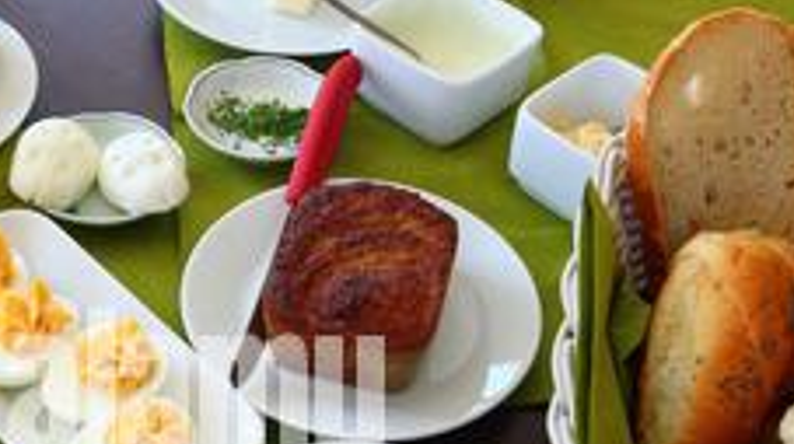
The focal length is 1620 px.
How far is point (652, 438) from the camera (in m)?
0.620
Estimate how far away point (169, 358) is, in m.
0.736
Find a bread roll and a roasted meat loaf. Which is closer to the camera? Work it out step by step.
Bread roll: at (725, 358), depth ≈ 59.6 cm
Roasted meat loaf: at (358, 281), depth ≈ 71.5 cm
Compare the depths: 59.6 < 71.5
Closer to the camera: bread roll
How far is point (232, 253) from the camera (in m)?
0.777
